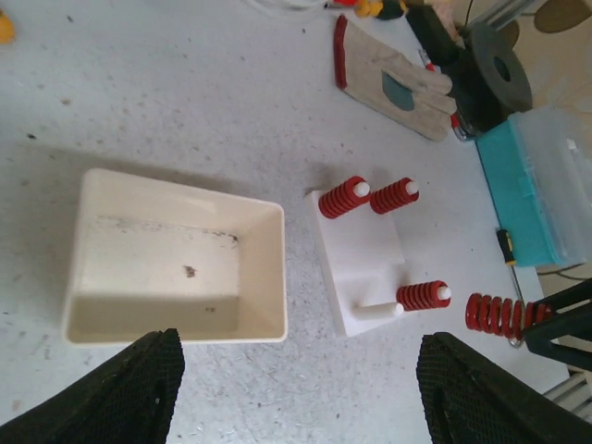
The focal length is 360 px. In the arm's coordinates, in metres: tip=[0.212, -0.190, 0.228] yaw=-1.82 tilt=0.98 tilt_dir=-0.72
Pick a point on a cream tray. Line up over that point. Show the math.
Cream tray: pixel (264, 268)
Spot straight below the gripper: (139, 363)
Offset right in the picture: about 0.081 m
Offset up in the picture: about 0.077 m
Picture right, in the arm's axes = (cos(yaw), sin(yaw)) = (cos(-1.82), sin(-1.82)) = (-0.247, -0.969)
Picture up, in the arm's axes = (-sin(yaw), cos(yaw)) = (0.969, -0.247)
Move = offset right * picture right + offset up * picture up = 0.081 * (-0.247, -0.969) + 0.077 * (0.969, -0.247) = (0.055, -0.098) m
New position = tip + move = (0.212, -0.190) + (0.055, -0.098) = (0.267, -0.288) m
Length of the move = sqrt(0.055^2 + (-0.098)^2) = 0.112 m
Lined up before moving (within 0.02 m)? 0.112 >= 0.02, so no
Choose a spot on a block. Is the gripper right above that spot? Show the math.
Block: pixel (361, 251)
Spot straight below the gripper: (139, 363)
Offset right in the picture: about 0.216 m
Offset up in the picture: about 0.123 m
Picture right, in the arm's axes = (cos(yaw), sin(yaw)) = (cos(-1.82), sin(-1.82)) = (-0.247, -0.969)
Picture up, in the arm's axes = (-sin(yaw), cos(yaw)) = (0.969, -0.247)
Move = offset right * picture right + offset up * picture up = 0.216 * (-0.247, -0.969) + 0.123 * (0.969, -0.247) = (0.066, -0.240) m
New position = tip + move = (0.212, -0.190) + (0.066, -0.240) = (0.278, -0.430) m
Length of the move = sqrt(0.066^2 + (-0.240)^2) = 0.249 m
Lined up (within 0.02 m)? 0.249 >= 0.02, so no
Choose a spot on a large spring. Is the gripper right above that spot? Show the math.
Large spring: pixel (499, 315)
Spot straight below the gripper: (139, 363)
Offset right in the picture: about 0.212 m
Offset up in the picture: about 0.032 m
Picture right, in the arm's axes = (cos(yaw), sin(yaw)) = (cos(-1.82), sin(-1.82)) = (-0.247, -0.969)
Picture up, in the arm's axes = (-sin(yaw), cos(yaw)) = (0.969, -0.247)
Move = offset right * picture right + offset up * picture up = 0.212 * (-0.247, -0.969) + 0.032 * (0.969, -0.247) = (-0.021, -0.213) m
New position = tip + move = (0.212, -0.190) + (-0.021, -0.213) = (0.191, -0.403) m
Length of the move = sqrt((-0.021)^2 + (-0.213)^2) = 0.214 m
Lined up (within 0.02 m)? 0.214 >= 0.02, so no
